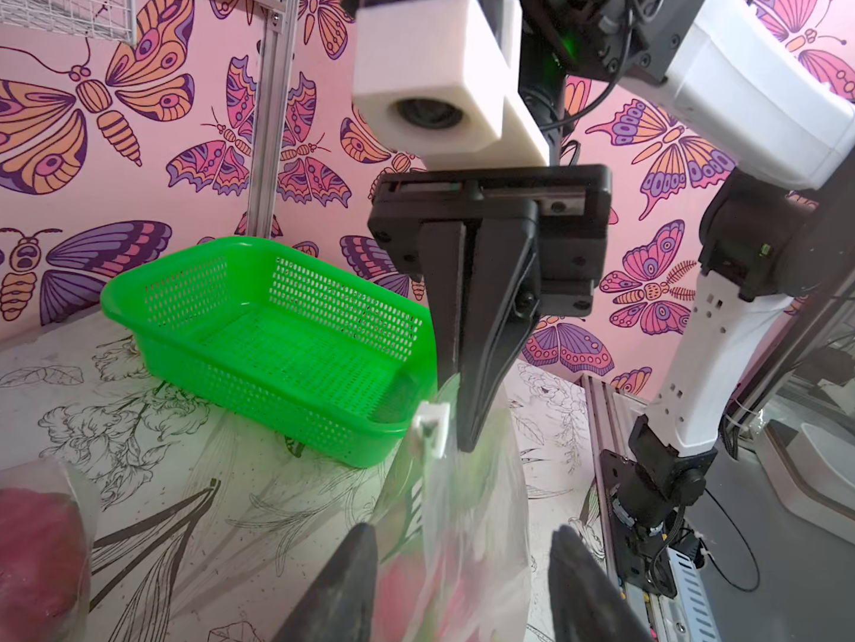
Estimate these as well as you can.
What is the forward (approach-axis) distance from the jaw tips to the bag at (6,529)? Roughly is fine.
10 centimetres
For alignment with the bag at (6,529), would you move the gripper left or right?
Left
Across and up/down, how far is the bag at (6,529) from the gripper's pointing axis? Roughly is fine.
Left 27 centimetres / down 12 centimetres
